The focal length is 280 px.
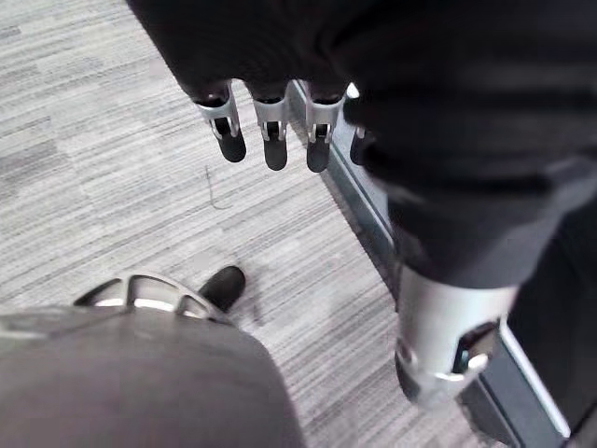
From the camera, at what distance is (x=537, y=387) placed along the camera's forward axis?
1.647 ft

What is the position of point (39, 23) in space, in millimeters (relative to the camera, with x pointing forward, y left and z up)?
(602, 581, 454)

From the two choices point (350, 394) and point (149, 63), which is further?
point (149, 63)

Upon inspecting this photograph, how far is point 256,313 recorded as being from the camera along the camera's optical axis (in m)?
0.562

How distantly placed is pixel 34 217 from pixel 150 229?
0.198m

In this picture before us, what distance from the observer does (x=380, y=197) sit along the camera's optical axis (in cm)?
53.8

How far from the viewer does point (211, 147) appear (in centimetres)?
62.2

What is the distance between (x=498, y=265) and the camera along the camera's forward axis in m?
0.062

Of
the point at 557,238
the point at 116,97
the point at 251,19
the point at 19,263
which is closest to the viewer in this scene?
the point at 251,19

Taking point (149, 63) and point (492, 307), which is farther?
point (149, 63)

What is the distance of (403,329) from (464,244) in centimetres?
3.9

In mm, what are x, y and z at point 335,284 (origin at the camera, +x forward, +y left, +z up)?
(606, -64, -112)

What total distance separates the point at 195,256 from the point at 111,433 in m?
0.458

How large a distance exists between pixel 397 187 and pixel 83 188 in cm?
66.8

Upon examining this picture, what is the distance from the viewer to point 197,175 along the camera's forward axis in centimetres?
60.1

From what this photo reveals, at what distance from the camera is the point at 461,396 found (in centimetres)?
59.4

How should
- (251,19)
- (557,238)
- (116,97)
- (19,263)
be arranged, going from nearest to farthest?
(251,19), (19,263), (557,238), (116,97)

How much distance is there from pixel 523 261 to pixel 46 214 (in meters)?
0.705

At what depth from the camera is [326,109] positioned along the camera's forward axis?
139 millimetres

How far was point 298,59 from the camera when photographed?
2.98 inches

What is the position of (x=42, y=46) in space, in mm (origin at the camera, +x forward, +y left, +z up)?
(592, 562, 396)

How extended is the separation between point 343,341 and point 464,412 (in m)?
0.300

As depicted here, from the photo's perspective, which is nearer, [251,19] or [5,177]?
[251,19]
